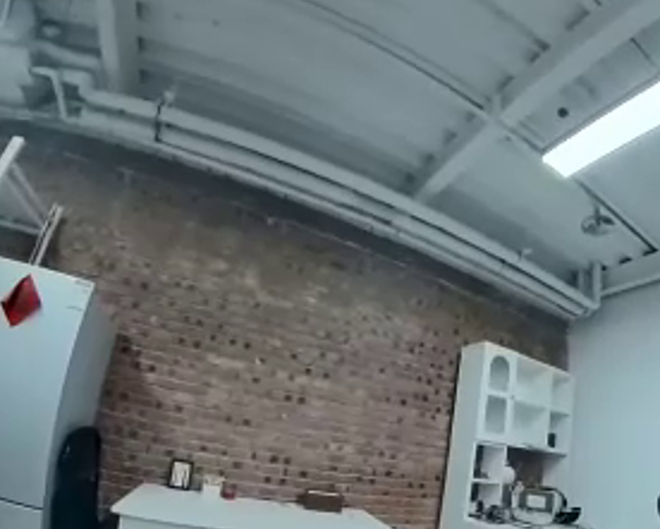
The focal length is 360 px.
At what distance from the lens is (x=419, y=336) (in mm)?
2302

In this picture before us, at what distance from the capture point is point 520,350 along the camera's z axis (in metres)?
2.527

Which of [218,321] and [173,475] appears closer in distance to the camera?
[173,475]

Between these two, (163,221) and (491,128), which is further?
(163,221)

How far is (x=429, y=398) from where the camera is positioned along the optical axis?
215.3 centimetres

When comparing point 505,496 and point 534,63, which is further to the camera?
point 505,496

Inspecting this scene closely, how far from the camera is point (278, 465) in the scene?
175.9cm

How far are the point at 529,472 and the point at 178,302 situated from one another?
8.703 feet

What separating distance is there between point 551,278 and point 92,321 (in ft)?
8.796

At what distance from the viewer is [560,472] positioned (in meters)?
2.103

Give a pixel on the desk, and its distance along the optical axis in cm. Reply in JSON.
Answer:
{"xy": [249, 525], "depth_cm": 118.4}

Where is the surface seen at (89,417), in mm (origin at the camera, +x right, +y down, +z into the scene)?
(-1134, 614, 1476)

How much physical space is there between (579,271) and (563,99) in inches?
68.64

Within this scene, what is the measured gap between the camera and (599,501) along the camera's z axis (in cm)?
169.6

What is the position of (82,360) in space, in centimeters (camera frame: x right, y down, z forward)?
(-99.0, 31.2, 132.4)

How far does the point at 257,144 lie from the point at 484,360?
70.09 inches

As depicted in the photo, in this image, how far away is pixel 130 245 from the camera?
1.992m

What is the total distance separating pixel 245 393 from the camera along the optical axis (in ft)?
6.117
